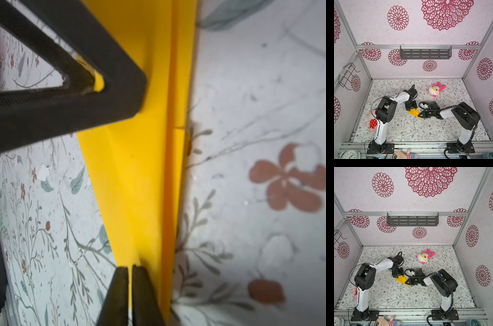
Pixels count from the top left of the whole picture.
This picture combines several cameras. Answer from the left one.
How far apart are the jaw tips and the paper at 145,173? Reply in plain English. Distance from the fingertips to the paper at 145,173: 4.4 cm.
